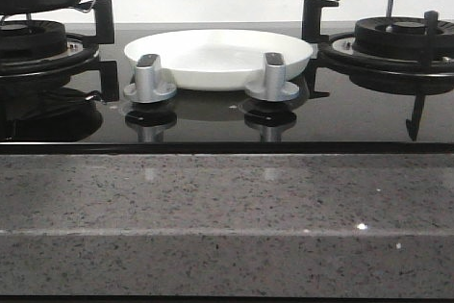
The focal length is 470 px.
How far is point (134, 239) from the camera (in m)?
0.234
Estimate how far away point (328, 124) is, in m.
0.843
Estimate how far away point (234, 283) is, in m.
0.243
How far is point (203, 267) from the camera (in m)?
0.239
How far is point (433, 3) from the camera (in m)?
0.767
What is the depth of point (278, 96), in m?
0.346
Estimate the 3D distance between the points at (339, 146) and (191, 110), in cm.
14.0
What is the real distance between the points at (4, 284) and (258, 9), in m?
0.640
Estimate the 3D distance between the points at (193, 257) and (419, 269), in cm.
11.4
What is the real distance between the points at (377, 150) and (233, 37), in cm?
28.2
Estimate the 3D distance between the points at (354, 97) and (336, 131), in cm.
6.7
